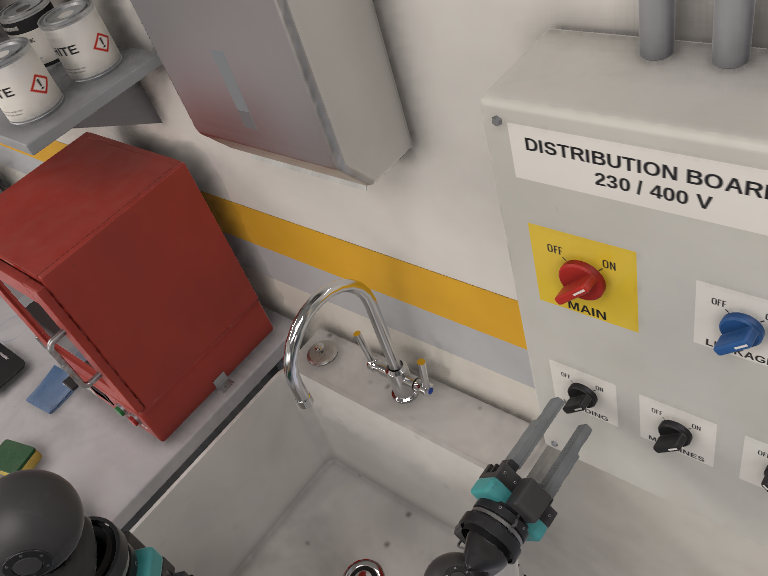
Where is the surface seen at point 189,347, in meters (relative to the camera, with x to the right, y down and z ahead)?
(-0.386, 0.118, 1.446)

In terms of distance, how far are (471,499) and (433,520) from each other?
0.693ft

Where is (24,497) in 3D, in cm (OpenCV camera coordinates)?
(-22.5, 13.1, 45.7)

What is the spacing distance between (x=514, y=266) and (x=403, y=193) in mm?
313

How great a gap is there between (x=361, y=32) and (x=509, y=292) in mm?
428

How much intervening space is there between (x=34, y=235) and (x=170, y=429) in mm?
463

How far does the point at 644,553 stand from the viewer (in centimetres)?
136.1

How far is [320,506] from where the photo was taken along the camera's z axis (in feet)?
5.330

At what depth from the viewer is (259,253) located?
151.9 cm

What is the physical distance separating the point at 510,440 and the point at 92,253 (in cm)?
77.8

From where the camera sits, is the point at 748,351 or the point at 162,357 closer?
the point at 748,351

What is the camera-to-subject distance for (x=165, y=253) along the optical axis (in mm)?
1337

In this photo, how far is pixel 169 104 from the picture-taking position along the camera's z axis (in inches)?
51.63

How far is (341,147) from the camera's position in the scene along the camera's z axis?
845 mm

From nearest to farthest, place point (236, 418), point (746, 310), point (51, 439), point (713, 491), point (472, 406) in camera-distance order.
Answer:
point (746, 310) → point (713, 491) → point (472, 406) → point (236, 418) → point (51, 439)

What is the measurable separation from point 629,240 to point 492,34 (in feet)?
0.870

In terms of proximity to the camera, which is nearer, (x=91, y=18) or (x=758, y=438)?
(x=758, y=438)

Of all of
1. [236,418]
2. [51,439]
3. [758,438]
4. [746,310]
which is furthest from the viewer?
[51,439]

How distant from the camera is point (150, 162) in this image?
134.3cm

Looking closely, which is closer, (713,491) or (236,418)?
(713,491)

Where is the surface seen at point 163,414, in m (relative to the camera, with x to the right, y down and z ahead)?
(-0.437, 0.251, 1.446)

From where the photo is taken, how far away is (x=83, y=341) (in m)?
1.263

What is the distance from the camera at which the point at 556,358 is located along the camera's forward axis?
2.780 ft
